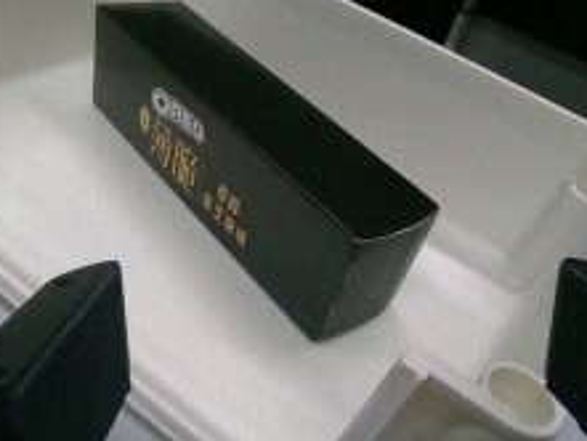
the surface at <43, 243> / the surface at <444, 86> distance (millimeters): 200
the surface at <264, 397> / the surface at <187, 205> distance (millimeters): 102
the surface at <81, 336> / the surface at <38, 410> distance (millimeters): 13
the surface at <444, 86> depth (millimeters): 290
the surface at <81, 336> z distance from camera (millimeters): 77
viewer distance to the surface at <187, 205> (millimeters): 268
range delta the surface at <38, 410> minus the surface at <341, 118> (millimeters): -261
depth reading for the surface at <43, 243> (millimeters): 232
